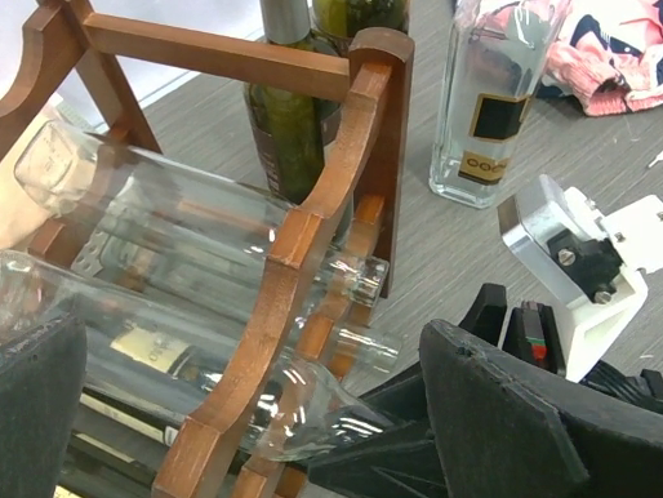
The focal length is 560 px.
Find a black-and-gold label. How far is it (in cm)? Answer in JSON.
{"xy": [501, 110], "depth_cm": 40.8}
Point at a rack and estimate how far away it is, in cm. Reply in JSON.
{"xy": [76, 38], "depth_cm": 35.3}
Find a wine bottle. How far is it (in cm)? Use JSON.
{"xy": [293, 119], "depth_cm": 37.6}
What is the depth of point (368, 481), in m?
0.26
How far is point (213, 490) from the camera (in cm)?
21.0
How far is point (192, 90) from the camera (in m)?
0.66
